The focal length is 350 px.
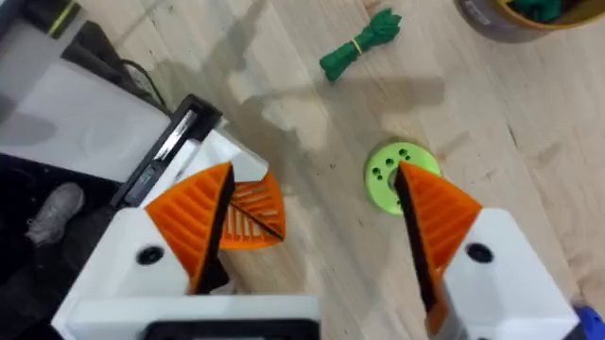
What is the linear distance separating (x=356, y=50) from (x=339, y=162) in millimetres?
137

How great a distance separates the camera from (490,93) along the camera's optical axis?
1.342ft

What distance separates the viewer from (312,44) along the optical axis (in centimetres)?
41.1

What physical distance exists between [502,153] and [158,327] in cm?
43.8

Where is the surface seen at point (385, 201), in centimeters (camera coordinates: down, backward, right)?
(4.5, -42.7, 9.7)

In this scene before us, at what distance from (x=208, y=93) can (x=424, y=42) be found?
0.877 ft

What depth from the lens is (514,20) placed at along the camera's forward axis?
32.1 centimetres

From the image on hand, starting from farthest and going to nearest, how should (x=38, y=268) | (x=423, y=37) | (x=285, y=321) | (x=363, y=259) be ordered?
(x=38, y=268)
(x=363, y=259)
(x=423, y=37)
(x=285, y=321)

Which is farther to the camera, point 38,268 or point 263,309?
point 38,268

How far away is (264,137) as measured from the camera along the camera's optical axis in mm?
439

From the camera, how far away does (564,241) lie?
0.442 metres

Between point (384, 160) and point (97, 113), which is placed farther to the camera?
point (384, 160)

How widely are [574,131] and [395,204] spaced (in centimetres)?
22.9

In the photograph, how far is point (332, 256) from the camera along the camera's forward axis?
1.536ft

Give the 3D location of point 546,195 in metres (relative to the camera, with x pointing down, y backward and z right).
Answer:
(0.039, -0.431, 0.300)

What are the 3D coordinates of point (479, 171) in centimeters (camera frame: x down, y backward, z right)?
(0.8, -43.0, 21.5)

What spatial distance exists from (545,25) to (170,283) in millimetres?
369

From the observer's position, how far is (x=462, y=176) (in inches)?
17.04

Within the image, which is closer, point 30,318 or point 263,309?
point 263,309

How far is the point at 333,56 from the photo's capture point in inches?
15.58

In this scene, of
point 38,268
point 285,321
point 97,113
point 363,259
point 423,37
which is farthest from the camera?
point 38,268

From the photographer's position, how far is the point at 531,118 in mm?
412

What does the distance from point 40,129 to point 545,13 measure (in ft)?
1.513
